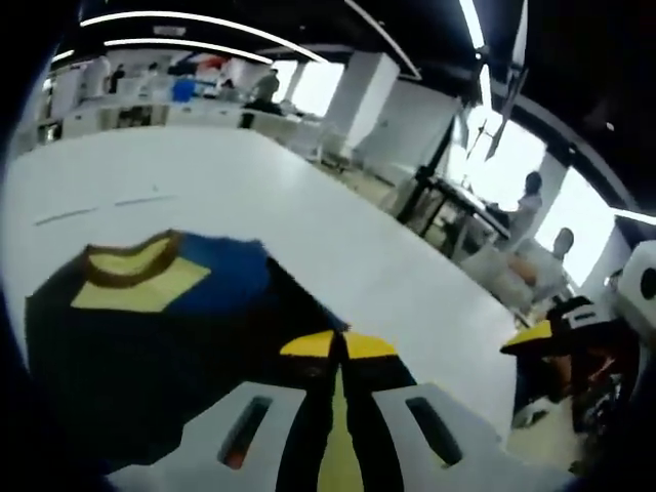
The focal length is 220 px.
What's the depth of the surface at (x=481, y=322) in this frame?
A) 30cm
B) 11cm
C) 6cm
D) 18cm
A
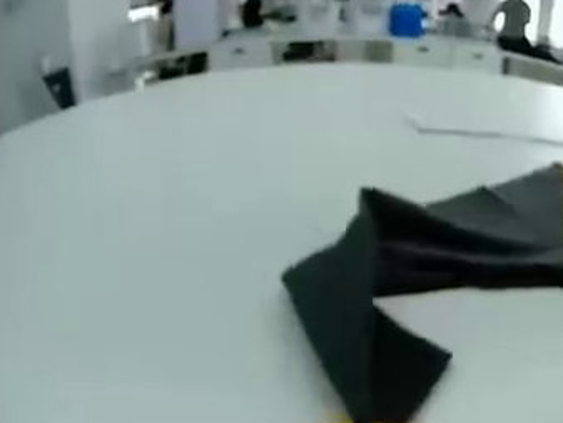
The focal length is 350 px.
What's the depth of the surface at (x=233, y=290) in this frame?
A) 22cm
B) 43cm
A
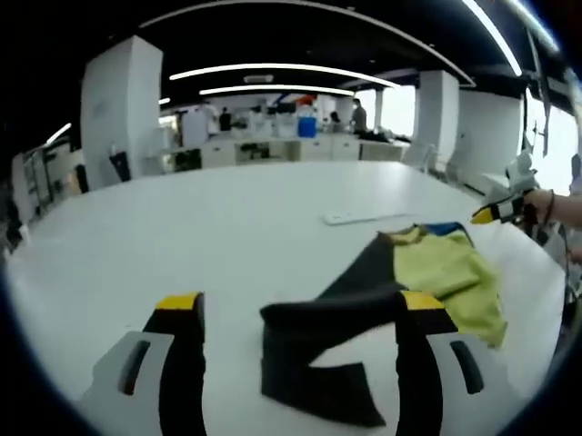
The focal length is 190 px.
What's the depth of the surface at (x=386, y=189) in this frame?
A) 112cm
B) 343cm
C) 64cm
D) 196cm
C
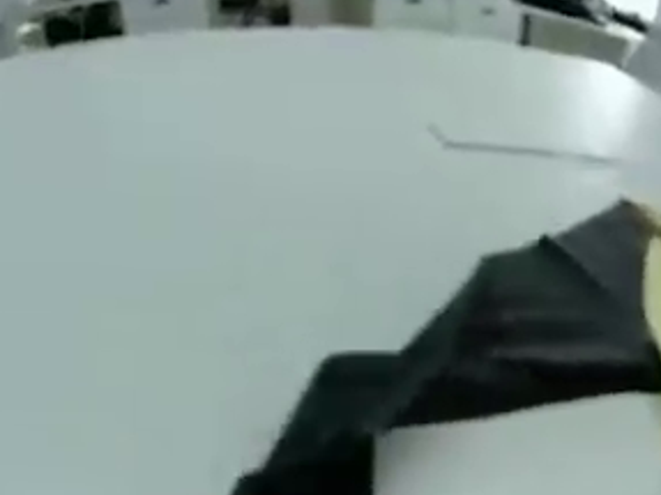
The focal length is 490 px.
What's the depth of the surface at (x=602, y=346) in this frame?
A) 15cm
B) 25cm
B
